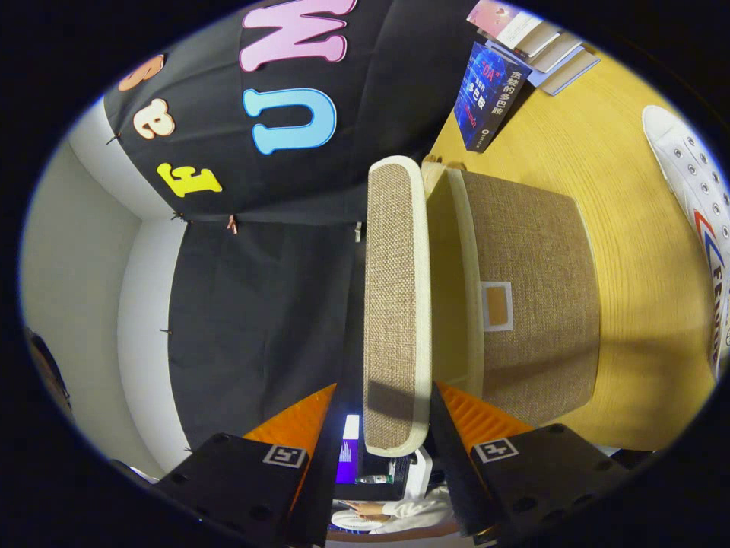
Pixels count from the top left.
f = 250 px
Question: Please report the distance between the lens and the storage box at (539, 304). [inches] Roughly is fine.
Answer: ~6 in.

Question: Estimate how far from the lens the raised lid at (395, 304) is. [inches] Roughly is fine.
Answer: ~5 in.

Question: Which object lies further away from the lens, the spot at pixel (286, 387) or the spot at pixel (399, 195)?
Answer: The spot at pixel (286, 387).

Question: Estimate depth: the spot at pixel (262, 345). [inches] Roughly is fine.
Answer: ~44 in.

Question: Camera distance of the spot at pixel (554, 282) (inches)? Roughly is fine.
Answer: ~7 in.

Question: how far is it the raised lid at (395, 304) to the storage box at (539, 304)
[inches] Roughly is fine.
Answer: ~5 in.

